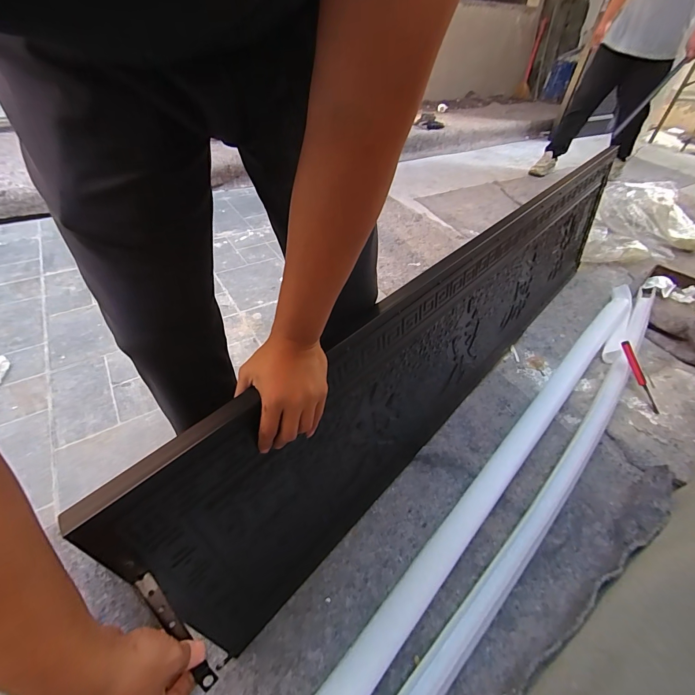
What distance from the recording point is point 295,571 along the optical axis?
626mm

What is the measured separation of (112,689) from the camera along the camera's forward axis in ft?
0.836

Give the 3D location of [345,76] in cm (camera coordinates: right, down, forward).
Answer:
(-0.1, -18.8, 23.5)

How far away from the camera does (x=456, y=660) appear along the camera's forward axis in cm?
57.9

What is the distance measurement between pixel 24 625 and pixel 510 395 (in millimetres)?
1091

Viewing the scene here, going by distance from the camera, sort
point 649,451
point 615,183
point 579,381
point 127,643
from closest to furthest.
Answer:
point 127,643, point 649,451, point 579,381, point 615,183

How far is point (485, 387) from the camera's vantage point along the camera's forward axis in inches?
41.79

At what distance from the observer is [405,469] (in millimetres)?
865

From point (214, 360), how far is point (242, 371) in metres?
0.130

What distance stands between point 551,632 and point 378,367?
57.7 centimetres

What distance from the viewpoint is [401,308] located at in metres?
0.558

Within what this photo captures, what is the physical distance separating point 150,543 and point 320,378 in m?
0.253

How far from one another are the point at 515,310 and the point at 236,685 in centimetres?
107.7

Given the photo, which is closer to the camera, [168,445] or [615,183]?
[168,445]

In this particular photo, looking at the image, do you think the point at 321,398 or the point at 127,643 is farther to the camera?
the point at 321,398

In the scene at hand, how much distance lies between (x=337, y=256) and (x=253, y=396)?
196 millimetres

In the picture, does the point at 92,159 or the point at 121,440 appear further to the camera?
the point at 121,440

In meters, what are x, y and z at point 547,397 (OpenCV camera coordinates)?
(0.620, 0.153, 1.049)

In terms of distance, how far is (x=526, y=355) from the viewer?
116.6cm

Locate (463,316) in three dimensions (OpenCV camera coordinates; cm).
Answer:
(25.6, -6.9, 74.9)

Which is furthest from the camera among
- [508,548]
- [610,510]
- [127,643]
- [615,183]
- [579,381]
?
[615,183]

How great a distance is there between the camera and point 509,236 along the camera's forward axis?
2.503 feet

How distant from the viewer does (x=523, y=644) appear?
607 mm
